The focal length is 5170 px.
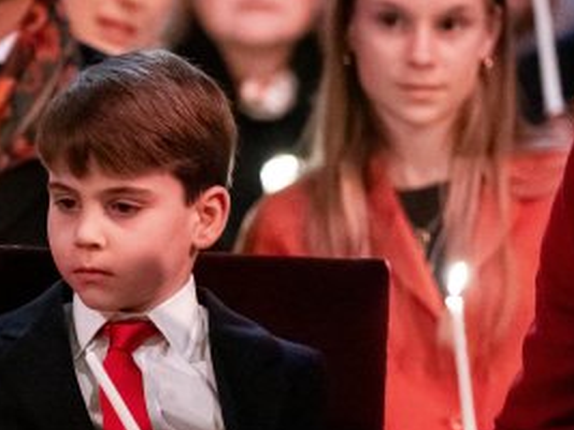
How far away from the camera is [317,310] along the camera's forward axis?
701cm

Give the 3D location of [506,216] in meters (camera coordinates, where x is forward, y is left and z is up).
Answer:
(8.97, -0.38, 0.00)

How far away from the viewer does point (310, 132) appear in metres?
9.59

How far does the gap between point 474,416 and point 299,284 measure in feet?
3.20

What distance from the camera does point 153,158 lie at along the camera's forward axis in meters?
6.50

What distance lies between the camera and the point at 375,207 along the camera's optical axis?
29.7 feet

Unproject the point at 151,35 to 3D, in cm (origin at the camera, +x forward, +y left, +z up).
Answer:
(1191, 31, 41)

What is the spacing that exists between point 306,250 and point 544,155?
584 millimetres

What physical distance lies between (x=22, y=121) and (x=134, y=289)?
237 centimetres

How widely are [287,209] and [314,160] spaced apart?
28 centimetres

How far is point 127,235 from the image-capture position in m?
6.48

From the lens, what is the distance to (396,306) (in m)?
8.87

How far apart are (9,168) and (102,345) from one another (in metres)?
2.12

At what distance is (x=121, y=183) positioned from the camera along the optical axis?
6.49 m

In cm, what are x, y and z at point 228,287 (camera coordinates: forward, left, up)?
(705, 8, -10)

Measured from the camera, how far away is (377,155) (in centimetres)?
924

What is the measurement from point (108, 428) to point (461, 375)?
3.18ft

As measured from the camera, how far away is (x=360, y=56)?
9262mm

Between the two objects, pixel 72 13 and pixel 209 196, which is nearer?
pixel 209 196
